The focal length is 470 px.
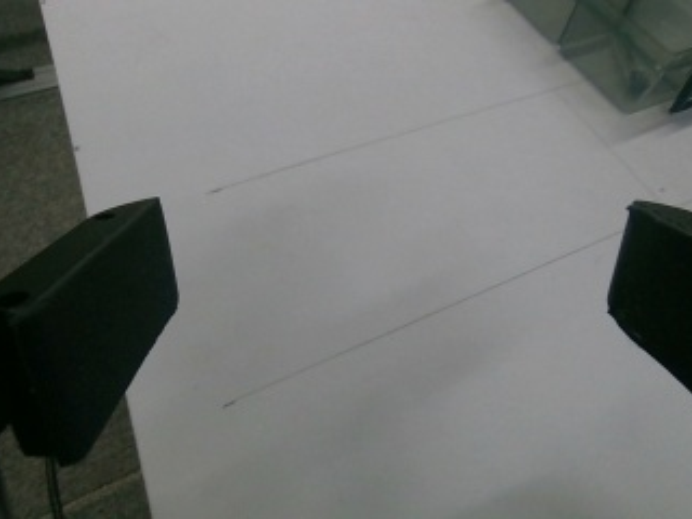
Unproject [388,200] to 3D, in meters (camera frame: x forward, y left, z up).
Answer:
(0.220, -0.020, 0.028)

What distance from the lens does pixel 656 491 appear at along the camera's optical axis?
0.16 metres

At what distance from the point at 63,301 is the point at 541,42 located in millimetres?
309

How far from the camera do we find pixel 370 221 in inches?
8.42

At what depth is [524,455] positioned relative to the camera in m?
0.17

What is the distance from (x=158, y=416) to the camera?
6.64 inches

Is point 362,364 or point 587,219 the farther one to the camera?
point 587,219

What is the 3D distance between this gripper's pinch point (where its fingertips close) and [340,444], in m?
0.09

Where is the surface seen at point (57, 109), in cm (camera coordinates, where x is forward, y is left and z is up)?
(110.0, 66.6, 34.8)

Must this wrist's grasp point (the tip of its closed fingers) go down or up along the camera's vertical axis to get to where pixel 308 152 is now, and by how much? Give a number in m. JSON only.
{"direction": "up", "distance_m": 0.048}

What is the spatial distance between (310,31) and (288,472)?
0.794 feet

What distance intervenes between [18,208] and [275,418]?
3.393 feet

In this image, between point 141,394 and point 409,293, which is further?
point 409,293

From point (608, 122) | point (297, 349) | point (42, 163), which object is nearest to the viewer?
point (297, 349)

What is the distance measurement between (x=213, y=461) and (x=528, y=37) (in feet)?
0.96

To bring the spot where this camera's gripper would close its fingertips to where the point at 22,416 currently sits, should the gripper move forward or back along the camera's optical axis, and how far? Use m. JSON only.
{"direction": "back", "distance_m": 0.044}

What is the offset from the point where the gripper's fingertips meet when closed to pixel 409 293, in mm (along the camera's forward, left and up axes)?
(89, -19, -19)

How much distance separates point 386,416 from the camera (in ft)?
0.56

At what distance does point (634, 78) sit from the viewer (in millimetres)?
241

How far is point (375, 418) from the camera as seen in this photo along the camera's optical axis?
0.559 feet

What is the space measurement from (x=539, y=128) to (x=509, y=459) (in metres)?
0.17

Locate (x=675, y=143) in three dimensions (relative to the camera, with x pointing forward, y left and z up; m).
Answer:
(0.247, -0.179, 0.063)

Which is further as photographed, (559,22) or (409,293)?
(559,22)

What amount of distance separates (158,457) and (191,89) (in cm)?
18.3

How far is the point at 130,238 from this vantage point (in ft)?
0.26

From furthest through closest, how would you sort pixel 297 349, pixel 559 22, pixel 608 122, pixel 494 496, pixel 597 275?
pixel 559 22
pixel 608 122
pixel 597 275
pixel 297 349
pixel 494 496

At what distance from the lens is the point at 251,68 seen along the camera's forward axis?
26.3cm
